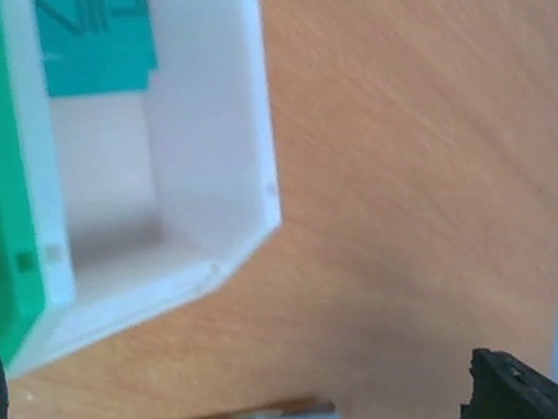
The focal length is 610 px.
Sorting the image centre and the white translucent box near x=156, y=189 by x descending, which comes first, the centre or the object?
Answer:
the centre
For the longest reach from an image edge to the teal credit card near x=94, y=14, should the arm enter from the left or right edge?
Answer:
right
